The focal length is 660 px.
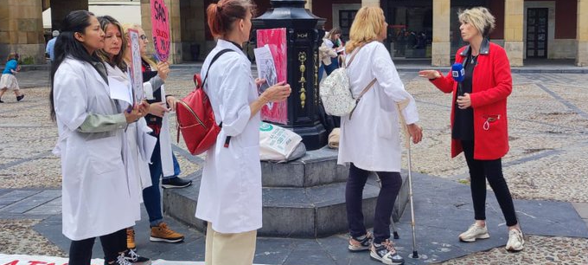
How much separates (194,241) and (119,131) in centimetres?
143

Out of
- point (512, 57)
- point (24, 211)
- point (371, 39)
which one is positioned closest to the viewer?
point (371, 39)

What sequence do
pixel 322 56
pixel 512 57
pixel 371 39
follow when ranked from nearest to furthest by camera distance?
pixel 371 39, pixel 322 56, pixel 512 57

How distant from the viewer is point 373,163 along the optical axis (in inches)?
162

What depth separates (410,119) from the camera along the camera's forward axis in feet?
13.7

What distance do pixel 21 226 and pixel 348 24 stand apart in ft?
80.2

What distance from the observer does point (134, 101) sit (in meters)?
3.78

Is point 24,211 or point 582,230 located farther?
point 24,211

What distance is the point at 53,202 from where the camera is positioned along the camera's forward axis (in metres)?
6.10

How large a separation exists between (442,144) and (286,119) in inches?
138

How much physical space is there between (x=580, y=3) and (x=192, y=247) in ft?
71.9

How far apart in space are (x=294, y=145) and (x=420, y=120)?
19.3 feet

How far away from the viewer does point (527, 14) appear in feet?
90.8

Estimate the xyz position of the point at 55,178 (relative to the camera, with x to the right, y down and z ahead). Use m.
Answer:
(-2.44, 0.48, 7.11)

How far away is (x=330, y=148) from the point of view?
574 centimetres

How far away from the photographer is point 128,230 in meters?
4.55

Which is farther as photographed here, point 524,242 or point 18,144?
point 18,144

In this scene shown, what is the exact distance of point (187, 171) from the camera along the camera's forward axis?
732 cm

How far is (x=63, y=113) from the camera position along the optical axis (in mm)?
3440

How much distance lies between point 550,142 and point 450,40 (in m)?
17.9

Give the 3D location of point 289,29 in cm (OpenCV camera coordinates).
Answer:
(-3, -87, 559)

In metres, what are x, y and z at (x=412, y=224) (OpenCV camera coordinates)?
(0.78, 0.60, 4.28)

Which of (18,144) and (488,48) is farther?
(18,144)
